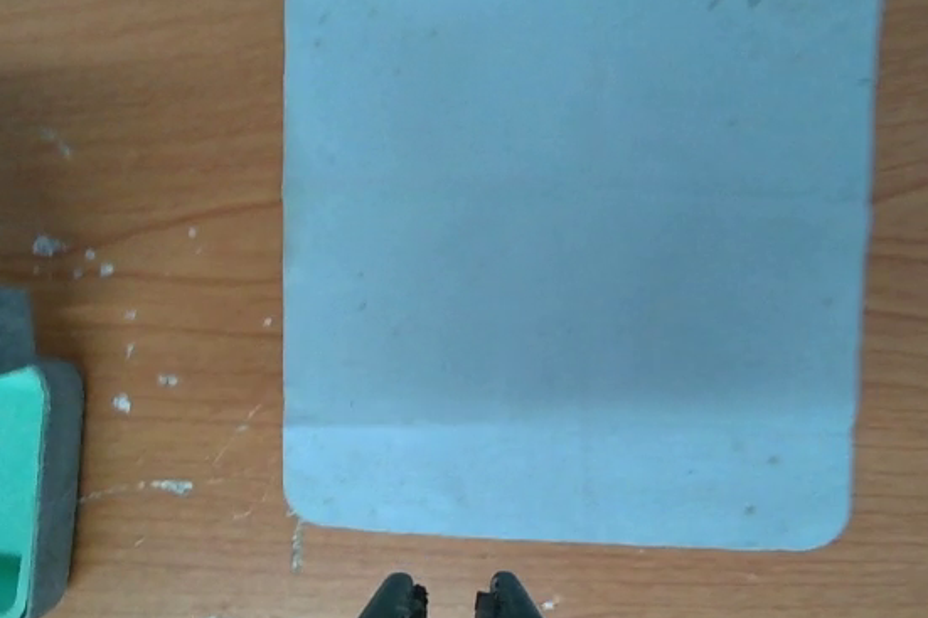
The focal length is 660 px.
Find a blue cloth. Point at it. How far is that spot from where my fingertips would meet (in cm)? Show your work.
Where the fingertips would meet: pixel (454, 598), depth ≈ 9.6 cm
Blue cloth: pixel (580, 260), depth ≈ 15.5 cm
Ahead = object depth - fingertip depth = 15.5 - 9.6 = 5.9 cm
Right of the fingertips ≈ 3.0 cm
Down from the fingertips ≈ -5.9 cm
Distance = √(ahead² + right² + down²) = √(5.9² + 3.0² + (-5.9)²) = 8.9 cm
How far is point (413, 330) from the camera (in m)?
0.159
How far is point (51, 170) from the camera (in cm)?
16.3
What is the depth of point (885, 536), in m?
0.155
